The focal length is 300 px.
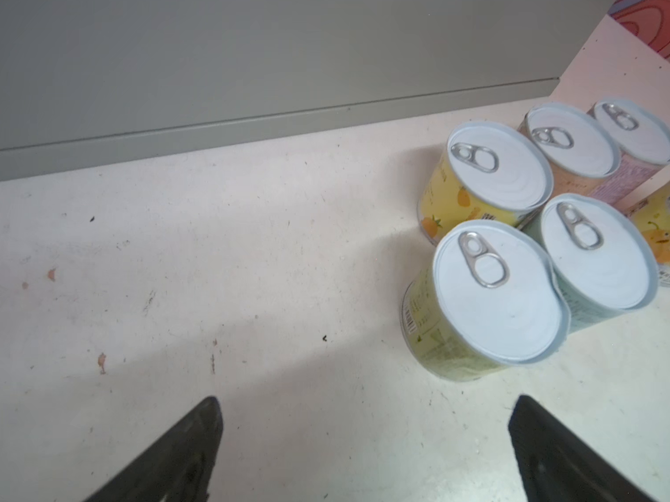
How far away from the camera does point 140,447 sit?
0.159m

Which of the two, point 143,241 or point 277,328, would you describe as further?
point 143,241

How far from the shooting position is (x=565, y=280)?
149 mm

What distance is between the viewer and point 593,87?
361mm

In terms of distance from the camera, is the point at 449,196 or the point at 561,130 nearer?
the point at 449,196

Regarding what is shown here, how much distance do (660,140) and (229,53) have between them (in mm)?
348

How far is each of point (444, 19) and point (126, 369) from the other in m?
0.310

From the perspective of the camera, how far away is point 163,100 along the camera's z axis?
212 mm

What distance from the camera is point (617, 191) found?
0.233 meters

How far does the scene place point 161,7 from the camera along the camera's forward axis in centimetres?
17.1

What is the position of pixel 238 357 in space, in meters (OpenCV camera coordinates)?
(-0.055, 0.058, 0.181)

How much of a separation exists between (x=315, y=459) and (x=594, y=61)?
1.928 feet

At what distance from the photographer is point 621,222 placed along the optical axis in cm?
17.2

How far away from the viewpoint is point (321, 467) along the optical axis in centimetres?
15.9

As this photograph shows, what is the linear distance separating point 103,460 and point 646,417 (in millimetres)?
319

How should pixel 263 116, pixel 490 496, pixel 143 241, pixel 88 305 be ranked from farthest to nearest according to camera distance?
pixel 263 116
pixel 143 241
pixel 88 305
pixel 490 496

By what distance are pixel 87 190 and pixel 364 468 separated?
0.810ft

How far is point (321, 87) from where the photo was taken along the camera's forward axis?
9.44 inches

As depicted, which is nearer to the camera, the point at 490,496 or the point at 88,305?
the point at 490,496

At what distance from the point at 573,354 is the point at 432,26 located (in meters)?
0.255

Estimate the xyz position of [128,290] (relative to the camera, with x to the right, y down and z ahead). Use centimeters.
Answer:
(-12.4, 2.2, 19.5)

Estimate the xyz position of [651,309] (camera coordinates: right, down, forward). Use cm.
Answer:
(25.7, 4.4, 21.4)

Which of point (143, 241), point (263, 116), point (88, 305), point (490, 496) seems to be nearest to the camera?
point (490, 496)
